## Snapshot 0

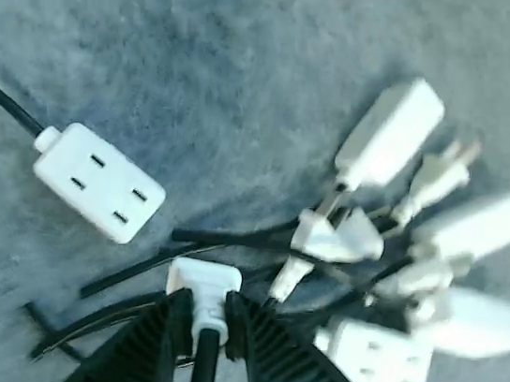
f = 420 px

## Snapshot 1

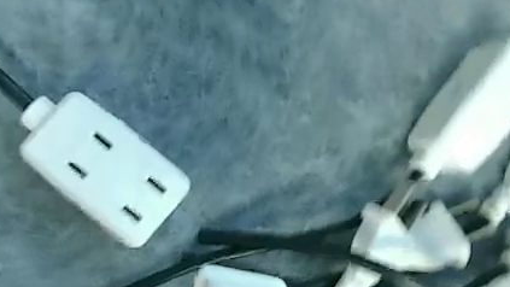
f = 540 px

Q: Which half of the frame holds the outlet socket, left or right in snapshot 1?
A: Left
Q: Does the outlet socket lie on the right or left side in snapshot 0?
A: Left
